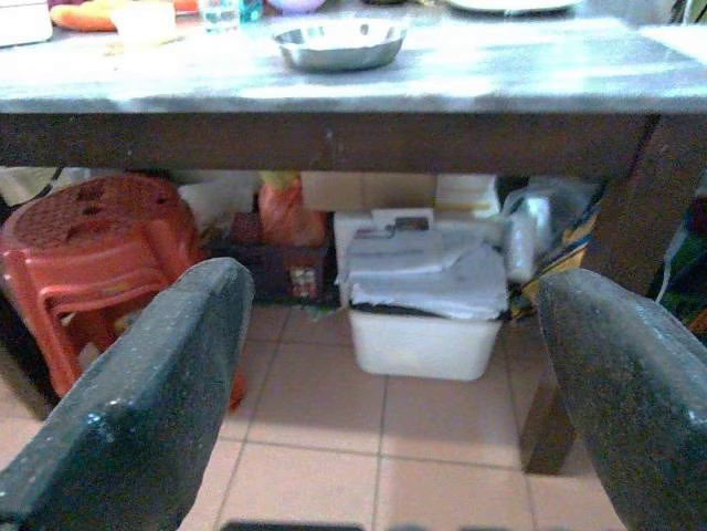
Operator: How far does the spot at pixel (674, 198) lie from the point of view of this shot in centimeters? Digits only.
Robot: 44.2
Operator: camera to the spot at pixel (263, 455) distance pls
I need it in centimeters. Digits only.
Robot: 89.7
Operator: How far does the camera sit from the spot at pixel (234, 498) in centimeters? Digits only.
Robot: 83.2
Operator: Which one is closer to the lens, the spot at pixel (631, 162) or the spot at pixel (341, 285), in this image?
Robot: spot at pixel (631, 162)
